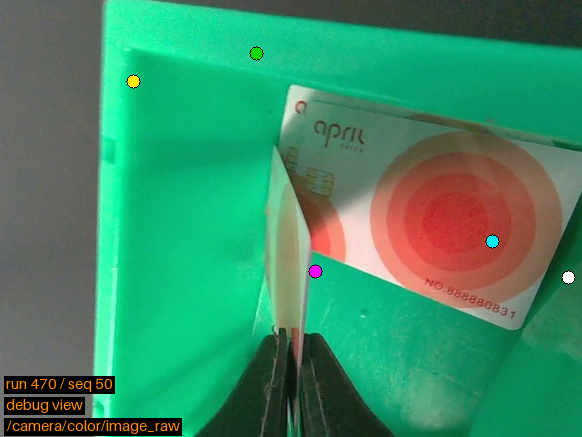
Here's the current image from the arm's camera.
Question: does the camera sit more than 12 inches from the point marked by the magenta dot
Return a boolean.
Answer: False

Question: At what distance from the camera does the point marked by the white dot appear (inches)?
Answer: Maybe 4.1 inches.

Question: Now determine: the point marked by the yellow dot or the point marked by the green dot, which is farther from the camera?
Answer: The point marked by the yellow dot, by depth.

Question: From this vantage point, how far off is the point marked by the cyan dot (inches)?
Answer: 4.4 inches, roughly.

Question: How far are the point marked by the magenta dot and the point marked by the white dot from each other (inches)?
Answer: They're about 3.4 inches apart.

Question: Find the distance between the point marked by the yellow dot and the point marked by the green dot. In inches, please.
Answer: Looks like 1.5 inches.

